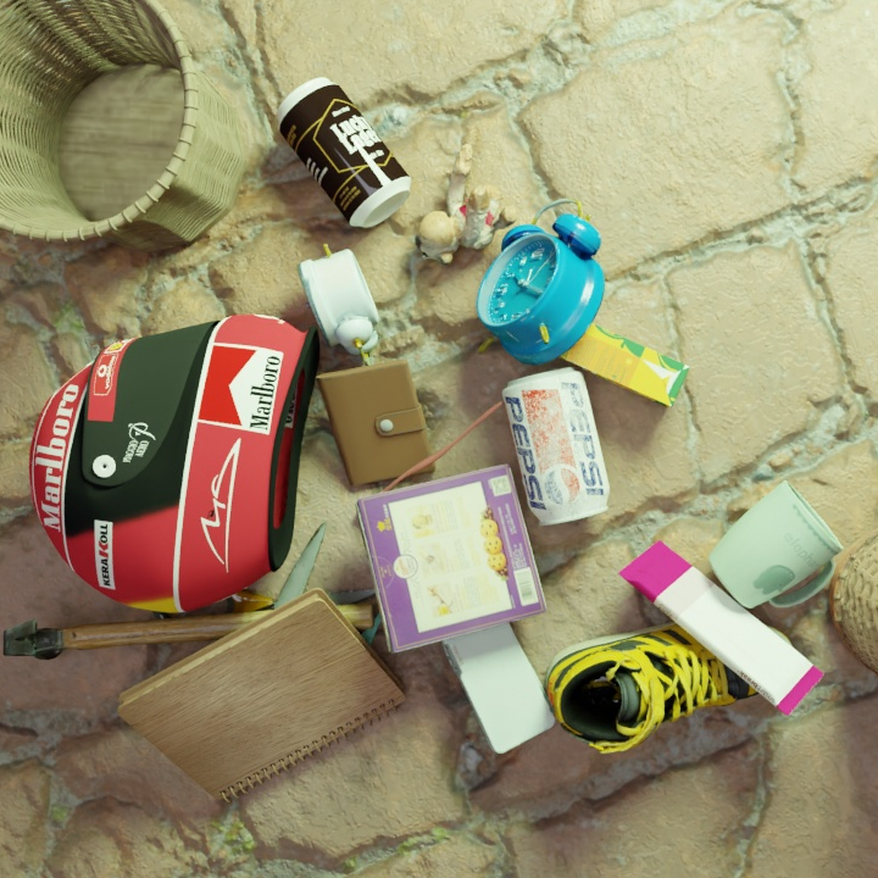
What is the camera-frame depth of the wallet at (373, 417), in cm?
105.2
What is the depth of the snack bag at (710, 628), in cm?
102.4
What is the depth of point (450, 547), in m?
1.01
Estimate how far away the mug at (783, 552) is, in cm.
104.3
